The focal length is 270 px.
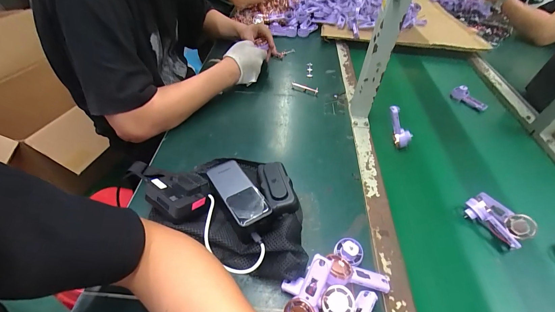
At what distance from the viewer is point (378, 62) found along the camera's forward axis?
54.4 centimetres

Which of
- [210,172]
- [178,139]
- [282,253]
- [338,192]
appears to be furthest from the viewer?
[178,139]

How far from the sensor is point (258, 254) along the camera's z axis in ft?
1.209

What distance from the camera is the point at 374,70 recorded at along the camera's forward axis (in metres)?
0.552

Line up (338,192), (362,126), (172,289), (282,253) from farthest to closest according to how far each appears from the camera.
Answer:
(362,126) → (338,192) → (282,253) → (172,289)

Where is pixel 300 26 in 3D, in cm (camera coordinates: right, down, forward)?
(8.4, -46.0, 95.2)

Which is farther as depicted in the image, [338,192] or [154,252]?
[338,192]

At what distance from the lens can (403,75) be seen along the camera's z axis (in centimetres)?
81.9

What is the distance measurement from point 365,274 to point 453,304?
242 millimetres

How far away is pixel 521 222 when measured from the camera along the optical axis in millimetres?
438

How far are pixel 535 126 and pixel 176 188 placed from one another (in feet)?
2.664

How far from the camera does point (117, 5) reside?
450mm

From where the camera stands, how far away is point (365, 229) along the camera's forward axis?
430 millimetres

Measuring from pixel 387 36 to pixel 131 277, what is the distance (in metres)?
0.555

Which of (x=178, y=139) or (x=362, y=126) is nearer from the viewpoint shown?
(x=178, y=139)

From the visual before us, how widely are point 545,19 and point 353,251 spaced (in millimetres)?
1237

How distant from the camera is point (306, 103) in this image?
0.661 m

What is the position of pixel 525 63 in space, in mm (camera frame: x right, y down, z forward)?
(961, -359, 1036)

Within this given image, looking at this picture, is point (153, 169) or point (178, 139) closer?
point (153, 169)

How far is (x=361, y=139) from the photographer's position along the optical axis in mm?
580

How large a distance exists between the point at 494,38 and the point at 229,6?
3.376ft

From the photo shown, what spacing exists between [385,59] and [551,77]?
20.54 inches

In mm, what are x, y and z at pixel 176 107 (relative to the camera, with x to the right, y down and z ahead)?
(-207, -100, 547)
